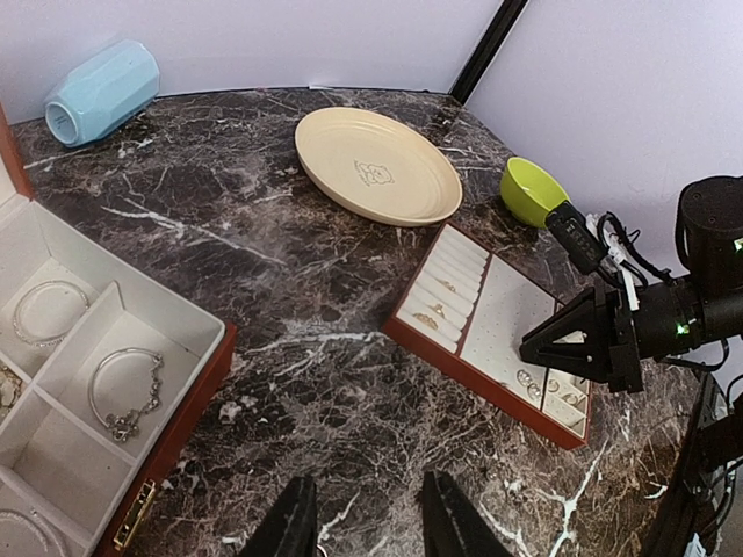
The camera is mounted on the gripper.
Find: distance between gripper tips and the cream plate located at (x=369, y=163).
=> 0.407 metres.
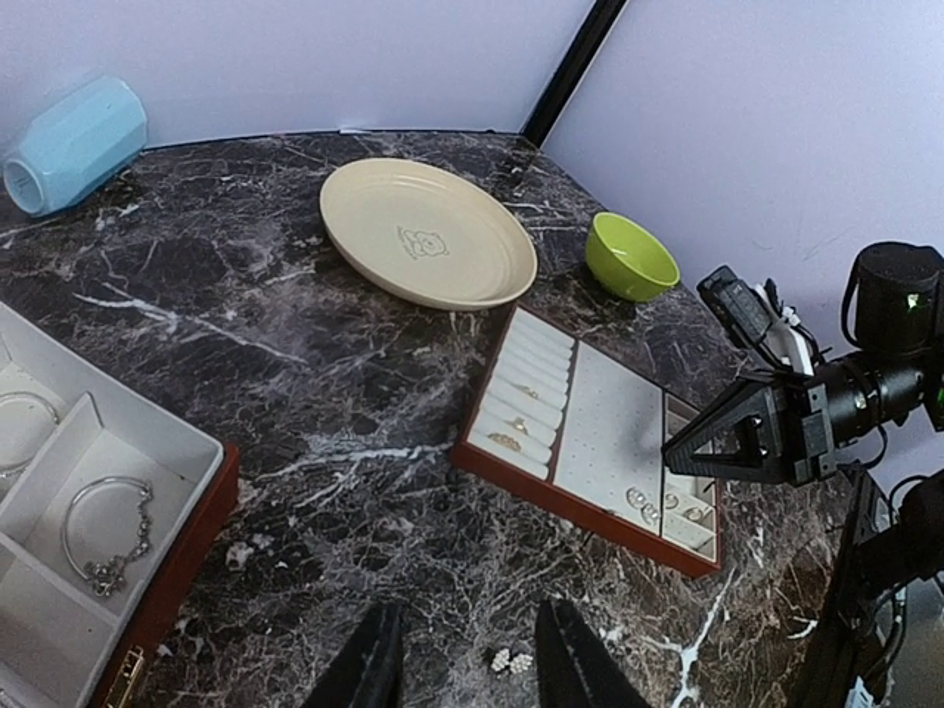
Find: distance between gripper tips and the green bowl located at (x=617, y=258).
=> 0.436 metres.
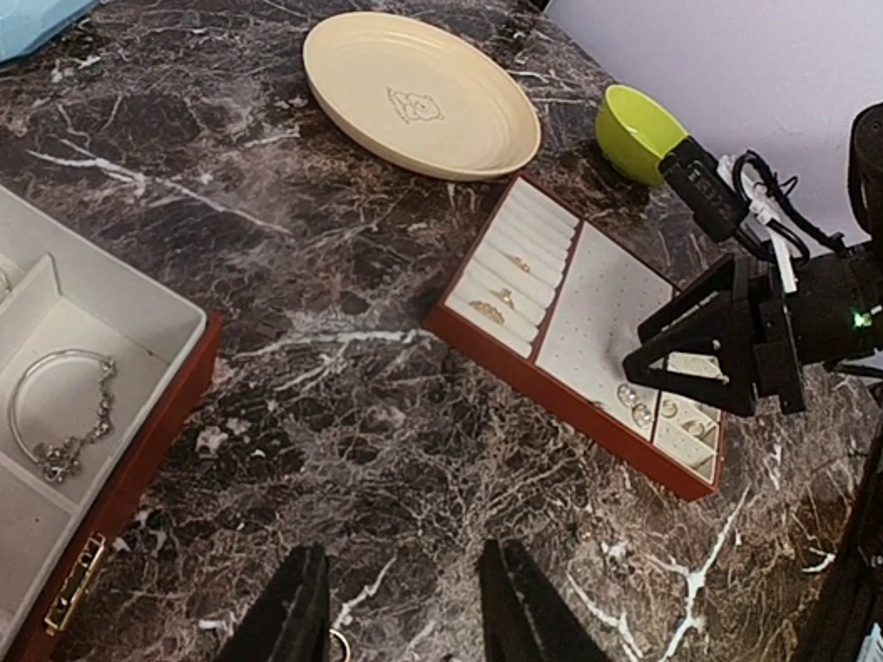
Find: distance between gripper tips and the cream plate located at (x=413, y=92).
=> 0.413 metres.
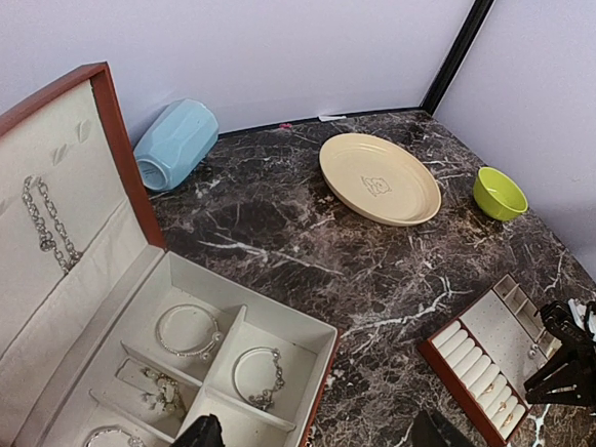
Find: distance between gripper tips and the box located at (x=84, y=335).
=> 0.221 metres.
